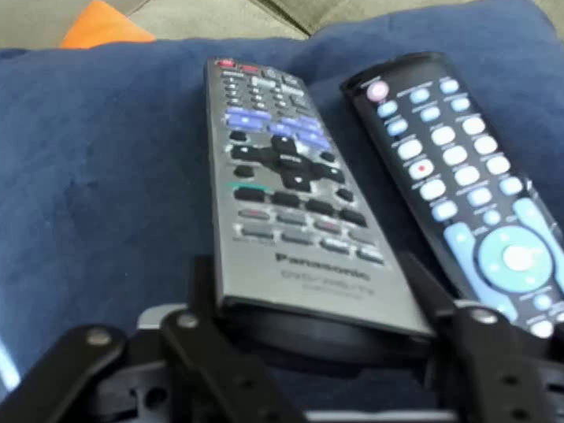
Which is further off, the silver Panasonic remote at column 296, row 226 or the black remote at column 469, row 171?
black remote
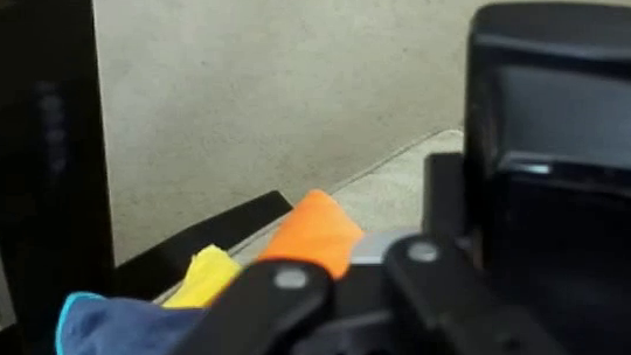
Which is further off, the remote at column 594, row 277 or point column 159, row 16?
point column 159, row 16
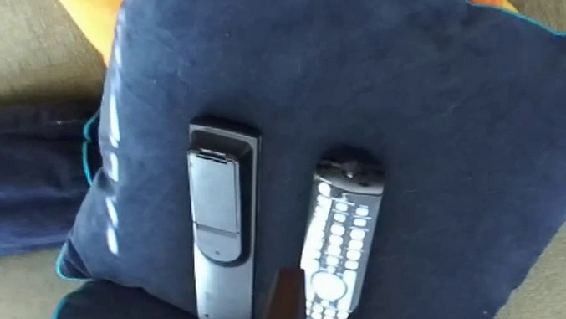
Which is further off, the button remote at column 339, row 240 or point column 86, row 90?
point column 86, row 90
